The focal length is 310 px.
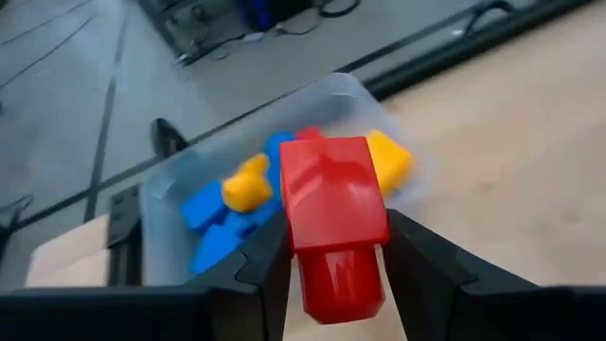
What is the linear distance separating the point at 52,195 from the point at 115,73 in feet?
3.895

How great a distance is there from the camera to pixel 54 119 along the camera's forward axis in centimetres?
240.3

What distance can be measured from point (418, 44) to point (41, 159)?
8.441 feet

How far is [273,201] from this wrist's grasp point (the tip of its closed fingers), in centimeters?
10.9

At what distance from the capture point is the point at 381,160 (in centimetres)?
18.9

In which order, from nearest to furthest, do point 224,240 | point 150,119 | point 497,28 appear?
1. point 224,240
2. point 497,28
3. point 150,119

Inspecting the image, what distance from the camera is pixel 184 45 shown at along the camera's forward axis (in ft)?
7.916

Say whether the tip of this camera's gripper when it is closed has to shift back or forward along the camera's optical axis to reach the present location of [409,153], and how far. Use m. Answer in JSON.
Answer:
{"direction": "forward", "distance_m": 0.078}

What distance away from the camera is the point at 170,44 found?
2.428 meters

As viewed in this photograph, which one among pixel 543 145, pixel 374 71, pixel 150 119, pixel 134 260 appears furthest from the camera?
pixel 150 119

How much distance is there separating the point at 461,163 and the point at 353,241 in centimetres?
19.1

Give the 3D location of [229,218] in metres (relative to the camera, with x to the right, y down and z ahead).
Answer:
(-0.056, 0.033, 0.225)

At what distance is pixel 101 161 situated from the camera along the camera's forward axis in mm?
1905

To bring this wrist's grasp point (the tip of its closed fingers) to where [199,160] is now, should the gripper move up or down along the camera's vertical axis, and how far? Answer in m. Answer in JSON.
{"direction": "up", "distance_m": 0.030}

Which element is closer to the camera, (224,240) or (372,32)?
(224,240)

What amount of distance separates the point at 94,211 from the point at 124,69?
56.42 inches

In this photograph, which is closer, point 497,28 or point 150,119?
point 497,28

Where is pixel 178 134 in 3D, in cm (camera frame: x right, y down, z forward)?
(-14.6, -4.6, 35.3)

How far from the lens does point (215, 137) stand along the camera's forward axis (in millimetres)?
246

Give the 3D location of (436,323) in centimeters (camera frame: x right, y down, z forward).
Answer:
(2.8, 3.2, 6.6)

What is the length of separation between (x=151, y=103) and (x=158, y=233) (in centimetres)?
218.8

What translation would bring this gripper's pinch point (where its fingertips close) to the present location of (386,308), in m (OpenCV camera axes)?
(0.043, 0.069, 0.090)

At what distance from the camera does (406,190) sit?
24.4 cm

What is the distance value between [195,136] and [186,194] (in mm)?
1605

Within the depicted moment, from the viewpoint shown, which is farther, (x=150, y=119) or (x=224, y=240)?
(x=150, y=119)

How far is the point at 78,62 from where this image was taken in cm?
290.1

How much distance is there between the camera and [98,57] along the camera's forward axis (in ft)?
9.285
